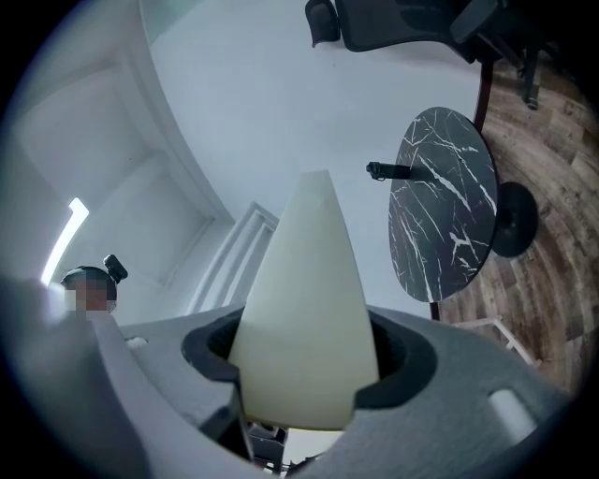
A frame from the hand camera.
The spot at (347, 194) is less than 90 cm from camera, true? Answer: no
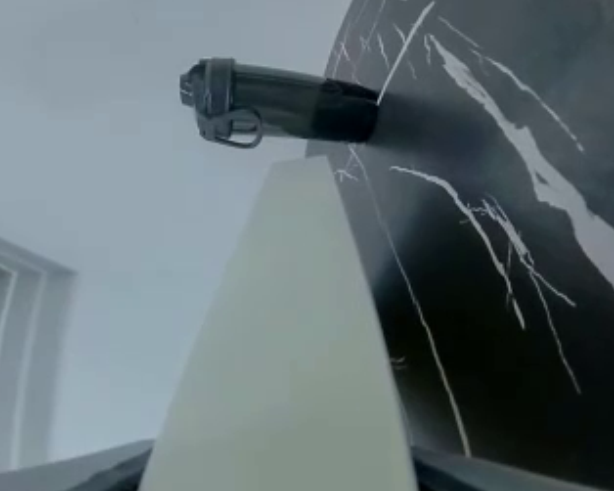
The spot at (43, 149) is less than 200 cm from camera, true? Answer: yes
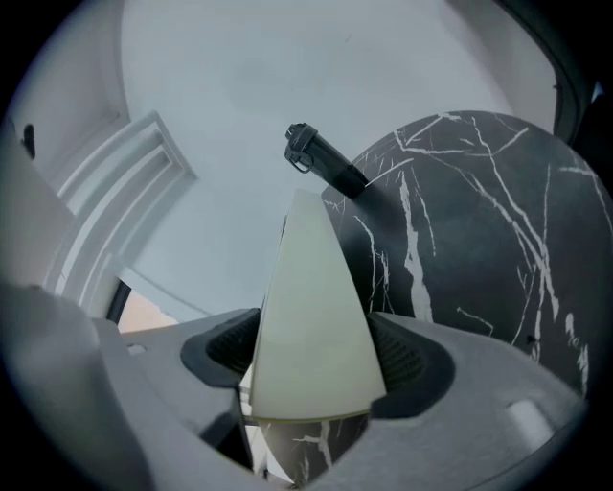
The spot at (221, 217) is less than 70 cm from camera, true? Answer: no
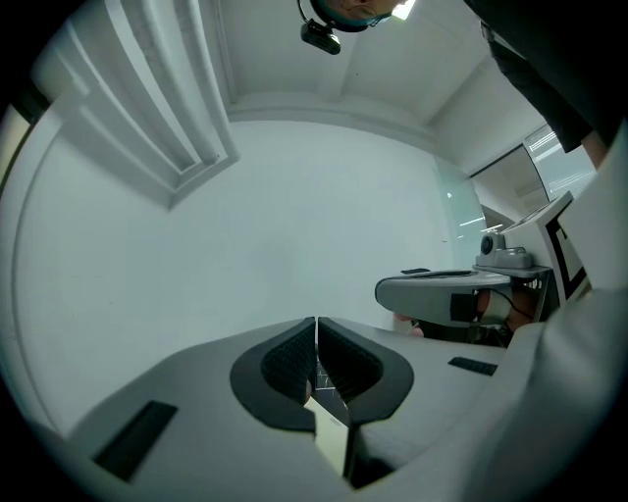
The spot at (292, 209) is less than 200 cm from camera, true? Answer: yes
